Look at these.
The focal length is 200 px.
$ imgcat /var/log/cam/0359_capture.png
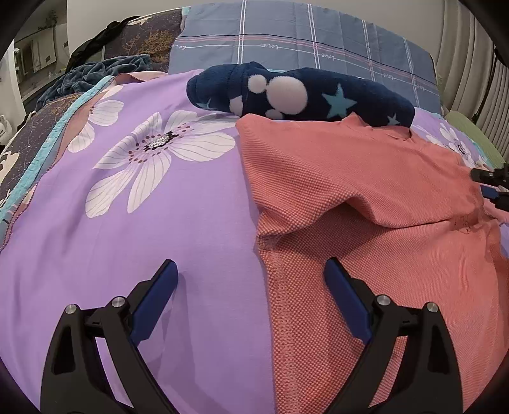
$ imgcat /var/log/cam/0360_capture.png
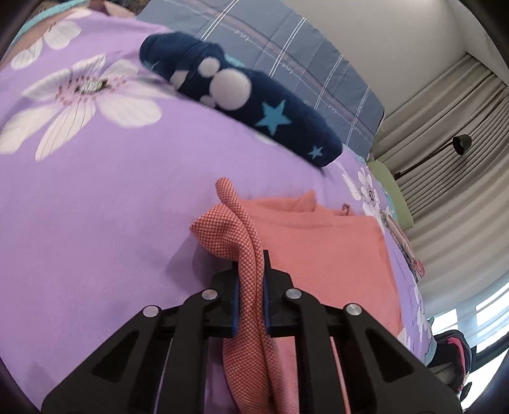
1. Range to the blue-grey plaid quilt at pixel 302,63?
Somewhere near 27.9 inches.
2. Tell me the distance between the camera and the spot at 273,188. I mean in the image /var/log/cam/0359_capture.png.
It's roughly 5.1 inches from the lens.
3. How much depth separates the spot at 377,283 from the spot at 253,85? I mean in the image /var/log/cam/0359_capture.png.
by 5.7 inches
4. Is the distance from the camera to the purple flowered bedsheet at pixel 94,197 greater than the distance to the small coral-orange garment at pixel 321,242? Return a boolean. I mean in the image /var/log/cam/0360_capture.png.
False
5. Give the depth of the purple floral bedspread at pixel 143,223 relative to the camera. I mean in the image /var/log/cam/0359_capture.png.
Its depth is about 5.7 inches.
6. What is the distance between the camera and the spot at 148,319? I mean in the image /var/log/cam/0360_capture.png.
Close to 2.3 inches.
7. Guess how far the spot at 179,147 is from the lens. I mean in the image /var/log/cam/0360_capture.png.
Estimated at 6.5 inches.
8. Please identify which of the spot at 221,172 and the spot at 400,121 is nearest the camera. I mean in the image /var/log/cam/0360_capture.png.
It's the spot at 221,172.
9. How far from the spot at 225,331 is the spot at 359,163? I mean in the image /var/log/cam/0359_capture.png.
About 7.2 inches.
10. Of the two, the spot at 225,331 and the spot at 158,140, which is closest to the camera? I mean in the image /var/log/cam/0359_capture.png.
The spot at 225,331 is closest.
